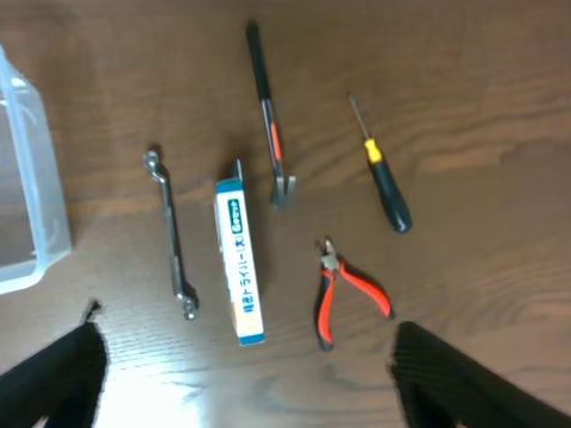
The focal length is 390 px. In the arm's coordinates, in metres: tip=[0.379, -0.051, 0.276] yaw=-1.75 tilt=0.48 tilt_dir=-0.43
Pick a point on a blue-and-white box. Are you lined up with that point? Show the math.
Blue-and-white box: pixel (238, 257)
Going straight down, the gripper lands at: (209, 258)
Gap right in the image: about 0.020 m
Gap up in the image: about 0.008 m
Image right, in the arm's axes = (cos(yaw), sin(yaw)) = (cos(-1.75), sin(-1.75)) = (-0.178, -0.984)
Image up, in the arm's axes = (-sin(yaw), cos(yaw)) = (0.984, -0.178)
Move = gap right * image right + gap up * image up = 0.020 * (-0.178, -0.984) + 0.008 * (0.984, -0.178) = (0.004, -0.021) m
Target = tip + move = (0.379, -0.051) + (0.004, -0.021) = (0.383, -0.072) m
Distance to move = sqrt(0.004^2 + (-0.021)^2) = 0.021 m
Lined up (within 0.02 m)? 0.021 >= 0.02, so no
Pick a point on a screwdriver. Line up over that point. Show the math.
Screwdriver: pixel (381, 178)
Going straight down, the gripper lands at: (209, 258)
Gap right in the image: about 0.169 m
Gap up in the image: about 0.080 m
Image right, in the arm's axes = (cos(yaw), sin(yaw)) = (cos(-1.75), sin(-1.75)) = (-0.178, -0.984)
Image up, in the arm's axes = (-sin(yaw), cos(yaw)) = (0.984, -0.178)
Move = gap right * image right + gap up * image up = 0.169 * (-0.178, -0.984) + 0.080 * (0.984, -0.178) = (0.049, -0.181) m
Target = tip + move = (0.379, -0.051) + (0.049, -0.181) = (0.428, -0.232) m
Distance to move = sqrt(0.049^2 + (-0.181)^2) = 0.188 m
Lined up to begin with (within 0.02 m)? 0.188 >= 0.02, so no
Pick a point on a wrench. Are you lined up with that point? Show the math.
Wrench: pixel (170, 232)
Going straight down, the gripper lands at: (209, 258)
Gap right in the image: about -0.038 m
Gap up in the image: about 0.026 m
Image right, in the arm's axes = (cos(yaw), sin(yaw)) = (cos(-1.75), sin(-1.75)) = (-0.178, -0.984)
Image up, in the arm's axes = (-sin(yaw), cos(yaw)) = (0.984, -0.178)
Move = gap right * image right + gap up * image up = -0.038 * (-0.178, -0.984) + 0.026 * (0.984, -0.178) = (0.032, 0.033) m
Target = tip + move = (0.379, -0.051) + (0.032, 0.033) = (0.411, -0.018) m
Distance to move = sqrt(0.032^2 + 0.033^2) = 0.046 m
Lined up (within 0.02 m)? 0.046 >= 0.02, so no
